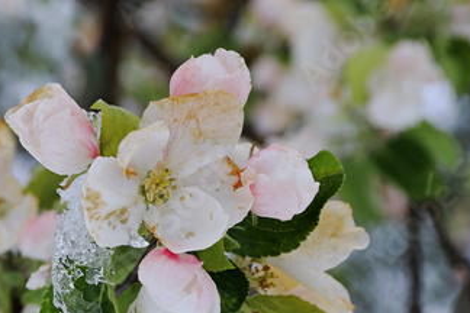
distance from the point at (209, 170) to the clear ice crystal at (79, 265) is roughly 36 millimeters
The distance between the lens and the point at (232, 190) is 248 millimeters.
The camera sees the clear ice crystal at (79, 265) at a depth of 248 millimeters.
